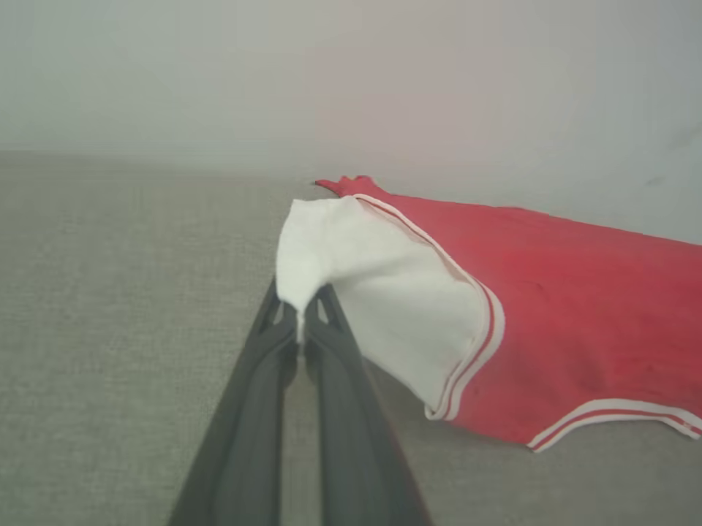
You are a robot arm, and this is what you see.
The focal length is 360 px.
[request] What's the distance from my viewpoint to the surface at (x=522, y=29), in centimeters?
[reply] 48.2 centimetres from the camera.
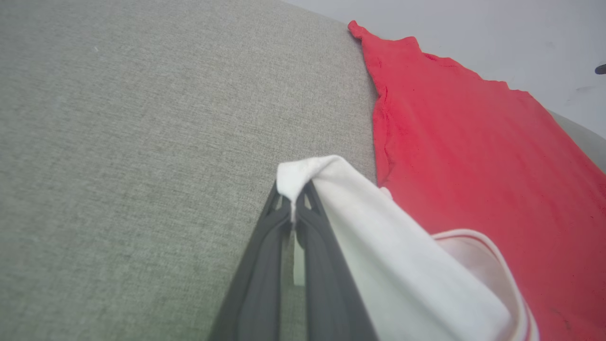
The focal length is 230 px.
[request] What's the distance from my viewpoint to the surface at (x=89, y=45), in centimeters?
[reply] 16.8 centimetres from the camera.
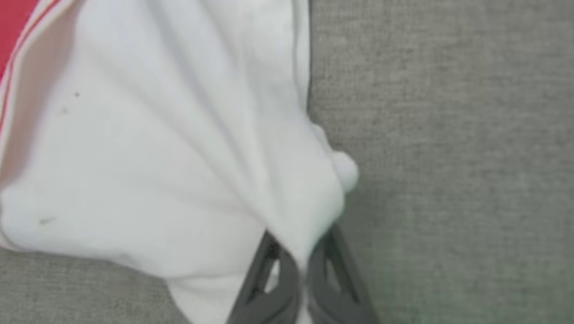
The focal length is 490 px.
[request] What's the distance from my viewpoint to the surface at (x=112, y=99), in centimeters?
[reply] 13.3 centimetres from the camera.
